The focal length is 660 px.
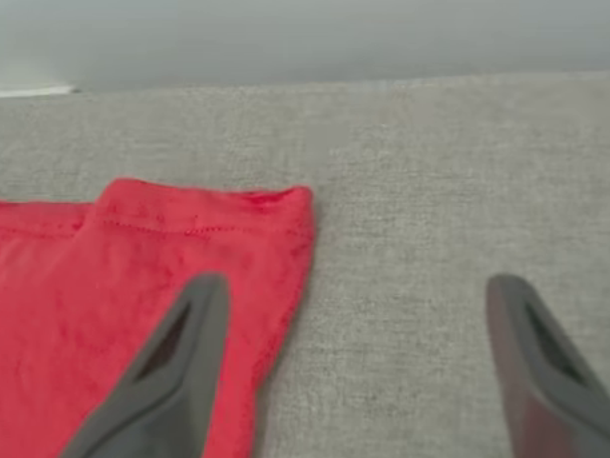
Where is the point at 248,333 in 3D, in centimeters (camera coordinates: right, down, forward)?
(-1.8, 3.3, 20.8)

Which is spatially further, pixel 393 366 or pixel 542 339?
pixel 393 366

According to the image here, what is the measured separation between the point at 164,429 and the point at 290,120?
0.186 metres

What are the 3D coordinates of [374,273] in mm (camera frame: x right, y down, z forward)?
(22, 14, 210)

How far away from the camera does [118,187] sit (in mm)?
252

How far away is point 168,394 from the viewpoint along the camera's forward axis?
0.083m

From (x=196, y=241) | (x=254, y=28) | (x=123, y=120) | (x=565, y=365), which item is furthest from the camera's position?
(x=254, y=28)

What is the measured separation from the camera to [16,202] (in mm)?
263

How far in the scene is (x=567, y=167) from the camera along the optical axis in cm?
21.6

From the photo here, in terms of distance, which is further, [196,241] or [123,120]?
[123,120]

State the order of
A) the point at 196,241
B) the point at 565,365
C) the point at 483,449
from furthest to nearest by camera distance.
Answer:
1. the point at 196,241
2. the point at 483,449
3. the point at 565,365

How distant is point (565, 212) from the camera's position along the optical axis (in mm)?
207

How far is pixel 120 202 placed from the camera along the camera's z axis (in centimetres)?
24.8

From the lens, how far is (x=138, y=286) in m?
0.227

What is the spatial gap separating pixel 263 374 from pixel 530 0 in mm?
301

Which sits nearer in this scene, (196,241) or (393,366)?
(393,366)

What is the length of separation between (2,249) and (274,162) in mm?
108

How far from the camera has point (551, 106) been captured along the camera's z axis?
0.232 meters

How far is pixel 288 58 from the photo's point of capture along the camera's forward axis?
1.522 ft

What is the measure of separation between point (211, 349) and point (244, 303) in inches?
4.71

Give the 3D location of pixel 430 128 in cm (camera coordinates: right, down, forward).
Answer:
(4.6, -3.7, 23.7)

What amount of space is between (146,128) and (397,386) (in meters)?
0.149

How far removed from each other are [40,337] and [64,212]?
5.1 centimetres
